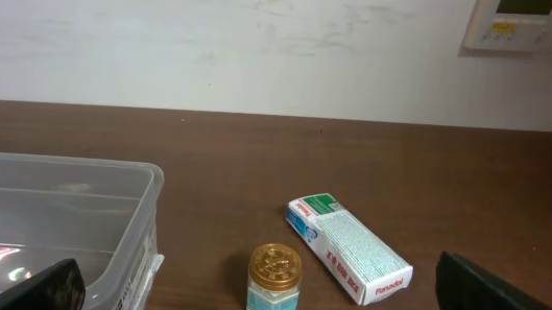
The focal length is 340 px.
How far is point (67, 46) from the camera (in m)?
0.578
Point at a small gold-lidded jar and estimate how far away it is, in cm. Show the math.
Position in the image: (274, 267)
Opposite edges: (249, 282), (300, 284)
Size in pixels = √((300 - 249)² + (284 - 282)²) = 51 px
Actual size ≈ 3.8 cm
Depth = focal length × actual size / size in pixels = 340 × 3.8 / 51 = 25.3 cm
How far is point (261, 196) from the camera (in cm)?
41.0
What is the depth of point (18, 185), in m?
0.294
